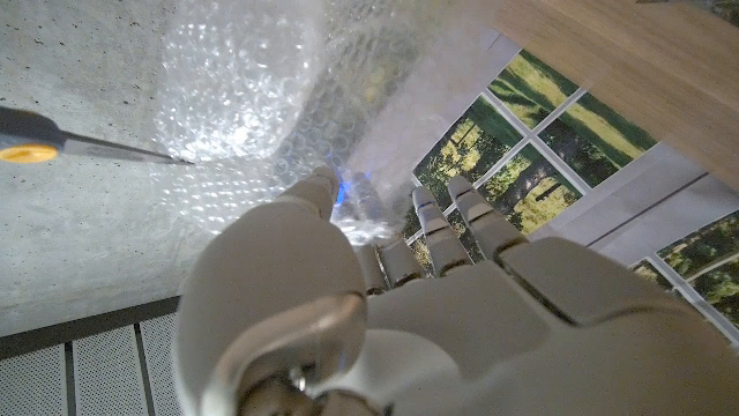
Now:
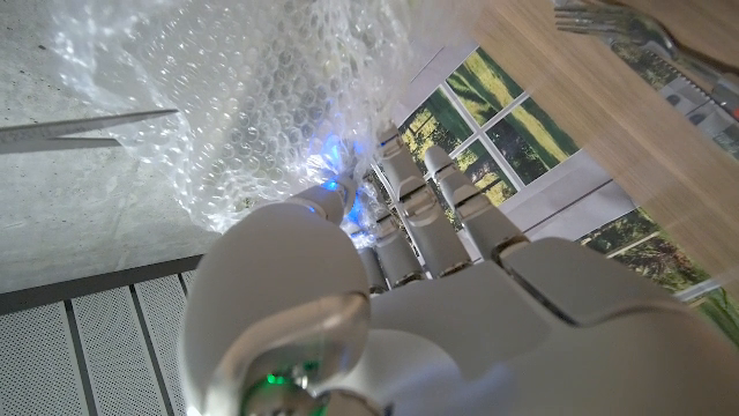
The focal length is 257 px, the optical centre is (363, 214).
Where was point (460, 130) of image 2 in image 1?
[507, 135]
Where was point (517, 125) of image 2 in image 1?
[575, 124]
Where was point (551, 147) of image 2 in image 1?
[620, 143]
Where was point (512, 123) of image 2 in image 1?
[568, 122]
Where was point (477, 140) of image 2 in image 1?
[528, 144]
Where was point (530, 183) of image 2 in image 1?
[597, 185]
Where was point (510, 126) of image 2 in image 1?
[567, 126]
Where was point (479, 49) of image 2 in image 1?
[523, 51]
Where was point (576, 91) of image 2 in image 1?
[654, 74]
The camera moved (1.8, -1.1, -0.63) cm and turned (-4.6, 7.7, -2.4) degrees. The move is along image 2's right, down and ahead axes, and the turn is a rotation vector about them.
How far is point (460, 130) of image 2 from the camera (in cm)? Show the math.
In image 1: (507, 135)
Lens distortion: small
With the camera's turn undone = (507, 135) rotated by (4.6, -7.7, 2.4) degrees = (471, 123)
Shift in x = 471 - 460 = 11 px
Pixels from centre = 471 - 363 = 108 px
Depth = (focal length · move right - pixels from centre · move ahead) / shift = (257 · 1.8 - 108 · (-0.63)) / 11 = (462.6 - (-68.04)) / 11 = 530.64 / 11 = 48.2 cm
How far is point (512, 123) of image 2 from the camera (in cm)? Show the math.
In image 1: (568, 122)
Lens distortion: small, but non-square pixels can throw off triangulation
Depth by eye ≈ 43.3 cm
